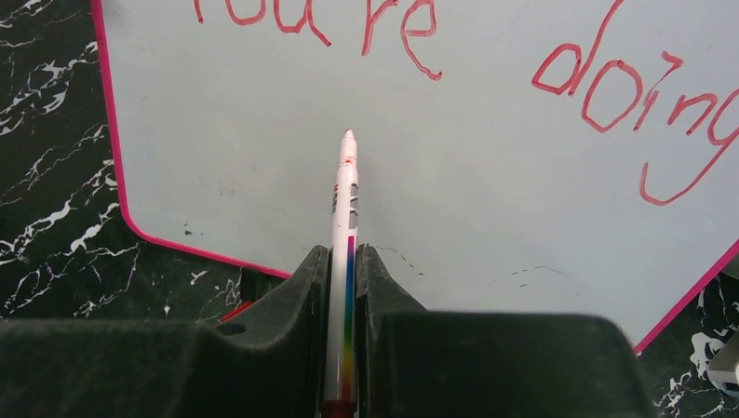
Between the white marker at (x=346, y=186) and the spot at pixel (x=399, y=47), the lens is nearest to the white marker at (x=346, y=186).
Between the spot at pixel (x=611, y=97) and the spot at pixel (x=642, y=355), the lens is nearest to the spot at pixel (x=611, y=97).
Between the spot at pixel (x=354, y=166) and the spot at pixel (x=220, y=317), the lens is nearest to the spot at pixel (x=354, y=166).
